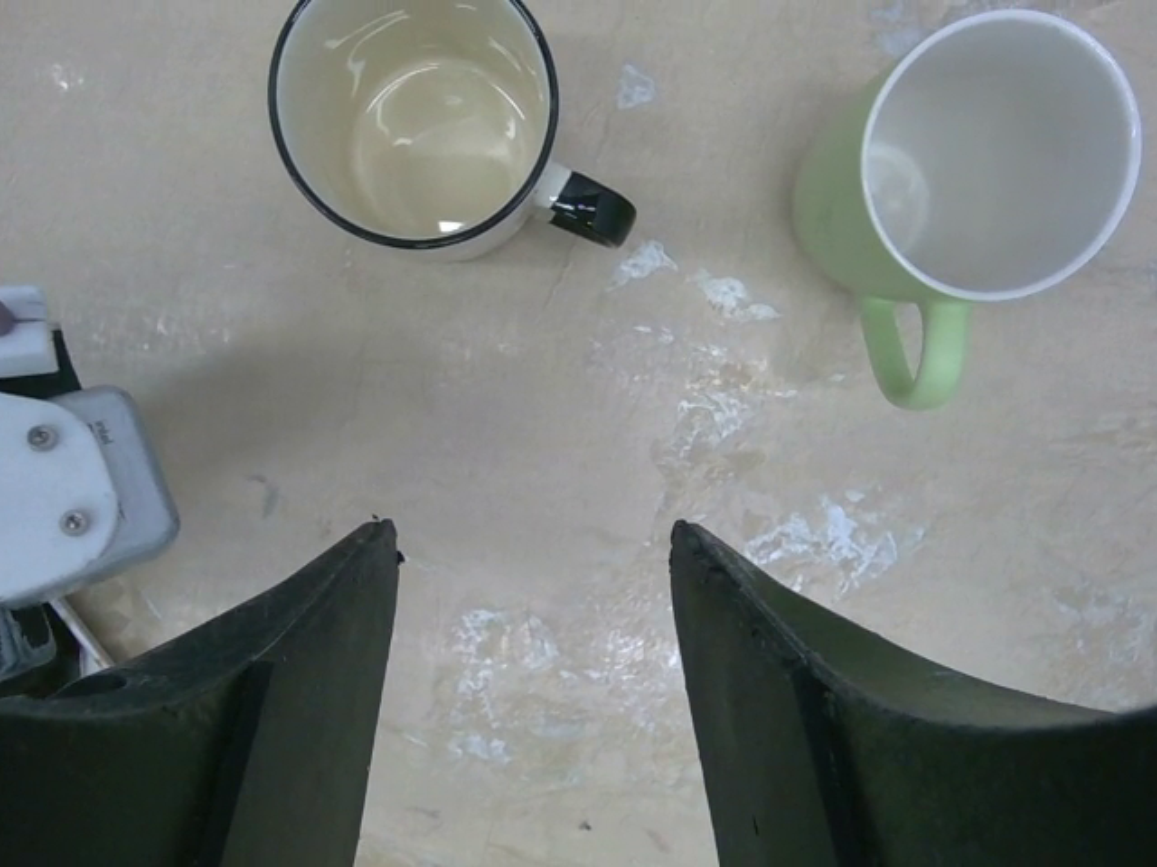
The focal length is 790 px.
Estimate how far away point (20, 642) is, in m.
0.20
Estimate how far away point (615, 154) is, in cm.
32.2
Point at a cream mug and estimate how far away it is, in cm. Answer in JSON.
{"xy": [413, 116], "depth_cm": 32.0}
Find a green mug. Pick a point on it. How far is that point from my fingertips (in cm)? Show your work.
Where the fingertips would meet: at (528, 583), depth ≈ 14.8 cm
Green mug: at (987, 161), depth ≈ 28.8 cm
Forward = object depth - fingertip depth = 28.8 - 14.8 = 14.0 cm
Right of the fingertips ≈ 16.8 cm
Down from the fingertips ≈ -13.1 cm
Total distance = sqrt(forward^2 + right^2 + down^2) = sqrt(14.0^2 + 16.8^2 + (-13.1)^2) = 25.5 cm
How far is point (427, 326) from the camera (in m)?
0.33
